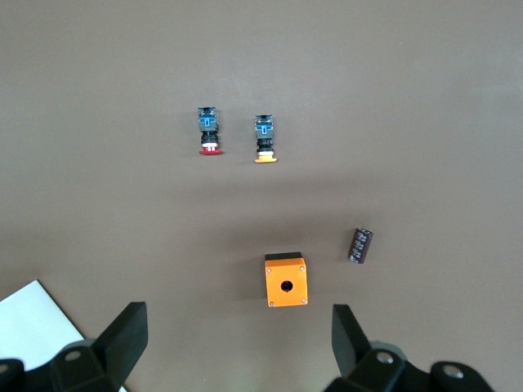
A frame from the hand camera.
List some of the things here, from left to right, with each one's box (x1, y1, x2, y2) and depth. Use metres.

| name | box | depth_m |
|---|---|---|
| orange square box | [265, 252, 308, 307] | 0.563 |
| black cylindrical capacitor | [348, 229, 373, 264] | 0.594 |

